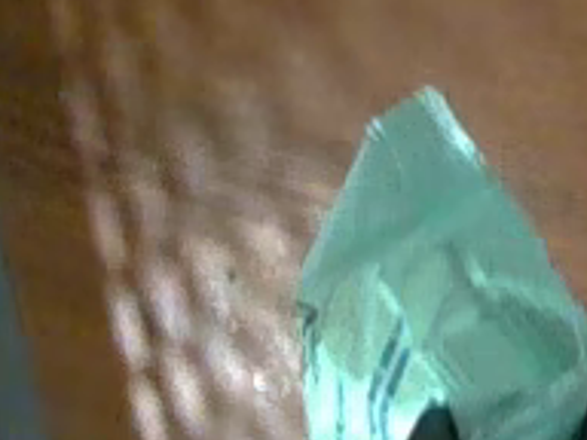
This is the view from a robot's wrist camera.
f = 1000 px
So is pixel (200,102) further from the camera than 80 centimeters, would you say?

No

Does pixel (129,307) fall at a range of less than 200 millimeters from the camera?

No

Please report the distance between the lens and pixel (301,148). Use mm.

310 millimeters

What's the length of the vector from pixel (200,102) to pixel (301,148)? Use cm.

3.8 centimeters

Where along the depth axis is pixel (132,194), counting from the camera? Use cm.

35.5 centimeters

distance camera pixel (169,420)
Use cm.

38.9 centimeters

